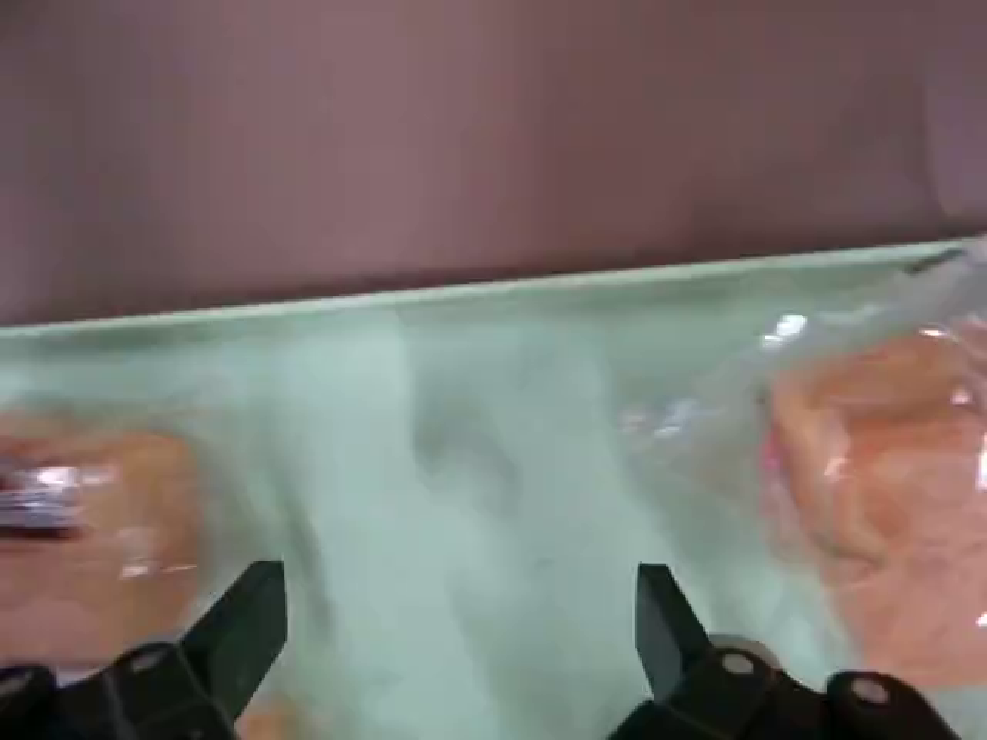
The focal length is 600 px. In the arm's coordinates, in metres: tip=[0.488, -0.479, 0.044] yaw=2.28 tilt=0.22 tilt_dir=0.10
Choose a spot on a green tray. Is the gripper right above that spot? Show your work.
Green tray: at (420, 446)
Going straight down, the gripper lands at: (490, 490)
Offset right in the picture ≈ -0.023 m
Offset up in the picture ≈ 0.015 m
Picture right, in the arm's axes = (cos(yaw), sin(yaw)) = (cos(2.28), sin(2.28)) = (-0.651, 0.759)
Picture up, in the arm's axes = (-sin(yaw), cos(yaw)) = (-0.759, -0.651)
Move = offset right × picture right + offset up × picture up = -0.023 × (-0.651, 0.759) + 0.015 × (-0.759, -0.651) = (0.004, -0.027) m
Goal = tip + move = (0.488, -0.479) + (0.004, -0.027) = (0.492, -0.506) m
Distance to move = √(0.004² + (-0.027)²) = 0.027 m
Lined up (within 0.02 m)? 0.027 ≥ 0.02, so no
